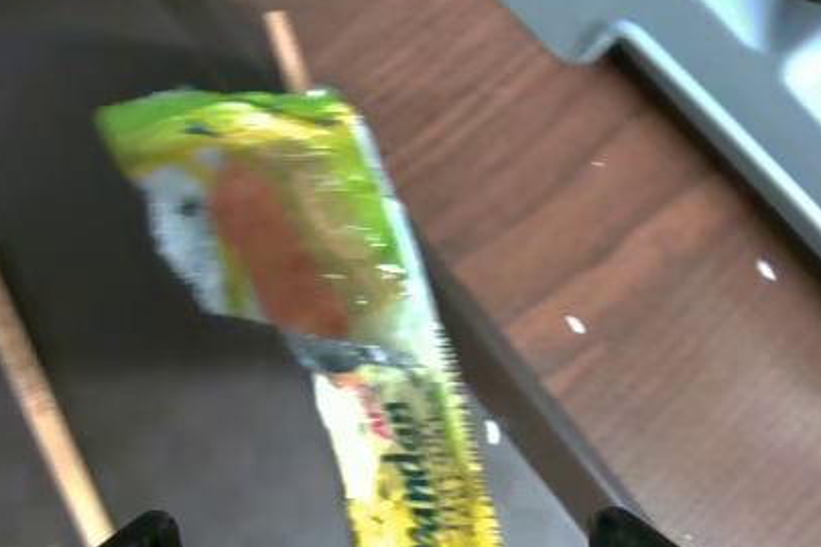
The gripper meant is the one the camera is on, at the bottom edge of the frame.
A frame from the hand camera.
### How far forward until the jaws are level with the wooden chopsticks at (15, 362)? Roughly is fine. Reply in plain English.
Ignoring sideways offset, the wooden chopsticks at (15, 362) are ahead of the fingertips along the approach axis by 0.09 m.

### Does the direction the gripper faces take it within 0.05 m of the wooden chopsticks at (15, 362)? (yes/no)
No

